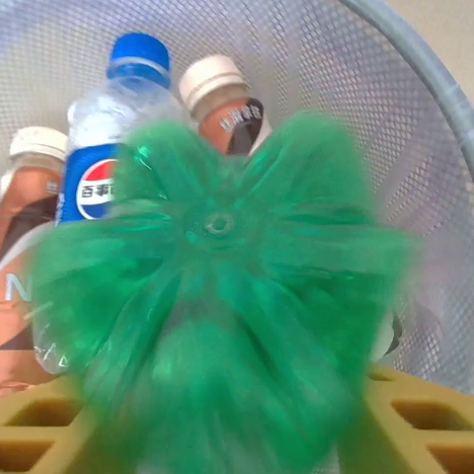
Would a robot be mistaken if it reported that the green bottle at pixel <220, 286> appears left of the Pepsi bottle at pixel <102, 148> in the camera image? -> yes
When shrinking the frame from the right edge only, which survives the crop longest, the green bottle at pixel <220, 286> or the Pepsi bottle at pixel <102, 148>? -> the Pepsi bottle
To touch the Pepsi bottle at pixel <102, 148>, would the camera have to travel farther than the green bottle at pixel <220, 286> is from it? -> yes
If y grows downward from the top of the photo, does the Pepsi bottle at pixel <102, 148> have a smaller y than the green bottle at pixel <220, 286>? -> yes
